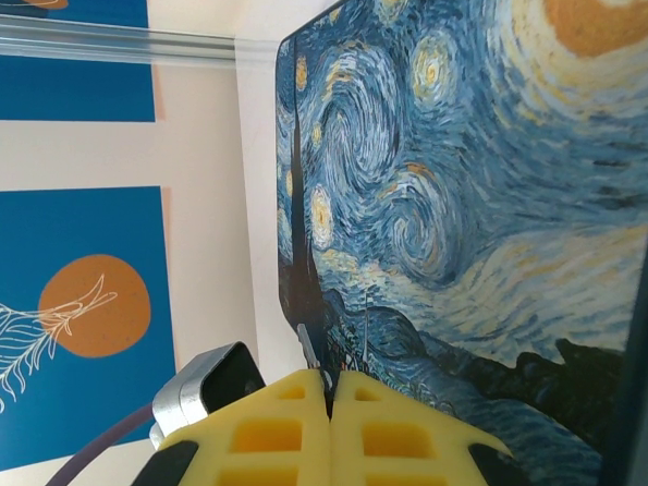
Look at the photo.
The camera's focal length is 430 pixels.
Question: how far between the spot at x=182, y=61 and the spot at x=346, y=295
(Unit: centimetres) No need to be exact. Format: JSON
Answer: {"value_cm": 72}

Question: how far between the spot at x=383, y=181 and the spot at x=280, y=399
(Unit: centimetres) No need to be exact. Format: JSON
Answer: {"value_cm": 6}

Question: how far between the spot at x=278, y=313 and the spot at x=188, y=435
(Unit: centimetres) No need to be exact. Format: JSON
Answer: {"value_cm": 48}

Question: In this image, is the spot at x=278, y=313 over 100 cm away from the camera? Format: JSON
Answer: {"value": false}

Question: Quick one: how much further out is the spot at x=346, y=295 than the spot at x=383, y=181 (centimetres)? No need to be exact. Format: JSON
Answer: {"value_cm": 3}

Question: Which is further into the scene, the spot at x=188, y=435 or the spot at x=182, y=61? Format: JSON
Answer: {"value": "spot at x=182, y=61"}

Question: Please report the distance between the lens and the spot at x=280, y=399. (Unit: centimetres) No need to be exact. Format: JSON
Answer: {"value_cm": 8}

Question: Estimate the camera's range to the spot at x=223, y=307. (Unit: centimetres) No need to be exact. Format: JSON
Answer: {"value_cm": 74}

